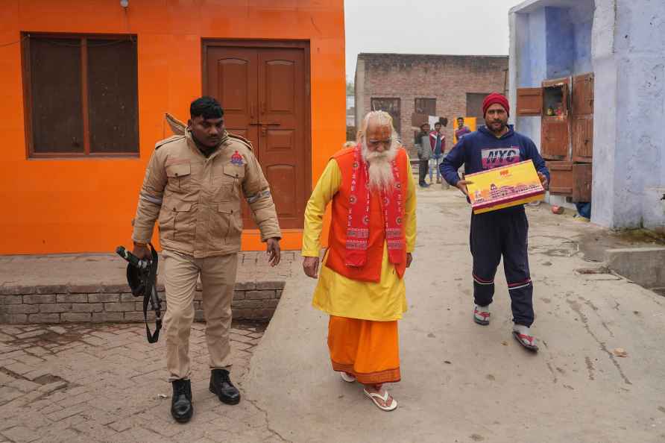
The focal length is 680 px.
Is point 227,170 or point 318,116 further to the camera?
point 318,116

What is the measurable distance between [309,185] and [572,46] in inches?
233

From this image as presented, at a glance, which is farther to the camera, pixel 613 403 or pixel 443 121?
pixel 443 121

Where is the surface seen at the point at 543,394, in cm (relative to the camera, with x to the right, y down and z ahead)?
(142, 116, 454)

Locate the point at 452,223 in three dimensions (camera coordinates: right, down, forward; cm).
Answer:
(160, 2, 905)

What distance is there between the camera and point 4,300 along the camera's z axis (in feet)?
21.6

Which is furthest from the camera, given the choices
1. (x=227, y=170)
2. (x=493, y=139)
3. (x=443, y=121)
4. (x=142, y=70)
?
(x=443, y=121)

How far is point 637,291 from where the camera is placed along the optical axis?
19.6 feet

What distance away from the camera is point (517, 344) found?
514 cm

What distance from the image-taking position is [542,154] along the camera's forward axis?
11.5 m

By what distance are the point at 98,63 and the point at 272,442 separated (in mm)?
5713

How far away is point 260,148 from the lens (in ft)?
26.6

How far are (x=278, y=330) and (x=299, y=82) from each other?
3.60 metres

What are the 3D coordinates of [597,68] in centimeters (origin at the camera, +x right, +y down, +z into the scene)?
(358, -207, 914)

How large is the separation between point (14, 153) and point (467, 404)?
6.06 meters

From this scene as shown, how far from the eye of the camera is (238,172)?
4219 mm

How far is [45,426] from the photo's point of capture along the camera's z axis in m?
4.11

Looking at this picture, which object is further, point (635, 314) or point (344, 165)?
point (635, 314)

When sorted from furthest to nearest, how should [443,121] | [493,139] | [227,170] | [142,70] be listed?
[443,121], [142,70], [493,139], [227,170]

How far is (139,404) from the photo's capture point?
443cm

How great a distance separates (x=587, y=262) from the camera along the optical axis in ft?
22.1

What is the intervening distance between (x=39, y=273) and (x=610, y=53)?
7347 millimetres

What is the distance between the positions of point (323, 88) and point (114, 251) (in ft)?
10.3
